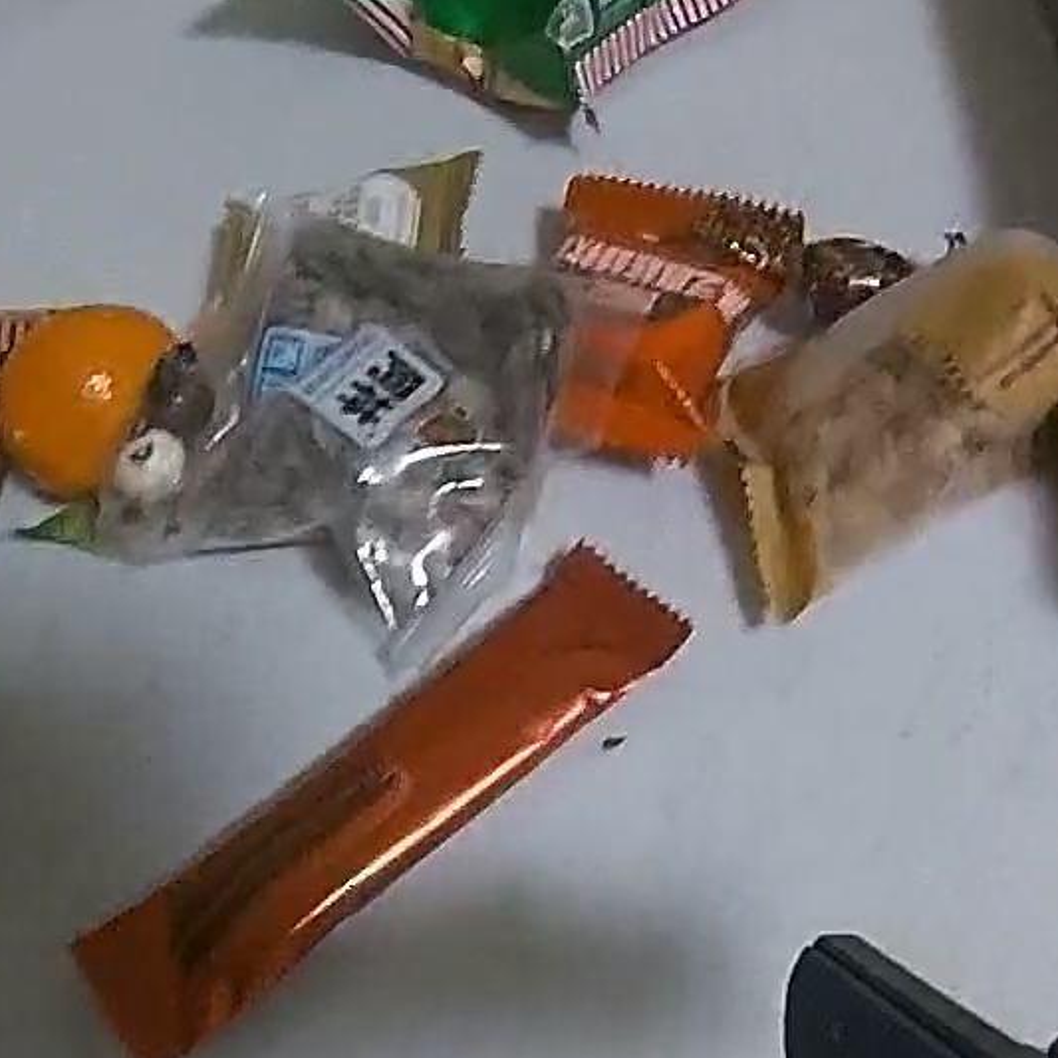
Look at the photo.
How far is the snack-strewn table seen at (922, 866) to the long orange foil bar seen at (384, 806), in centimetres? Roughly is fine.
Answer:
About 9 cm
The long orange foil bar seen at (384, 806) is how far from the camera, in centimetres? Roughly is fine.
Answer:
About 25 cm
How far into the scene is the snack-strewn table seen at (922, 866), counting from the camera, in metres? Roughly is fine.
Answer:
About 0.23 m
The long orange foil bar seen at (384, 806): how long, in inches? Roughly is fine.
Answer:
About 5 in
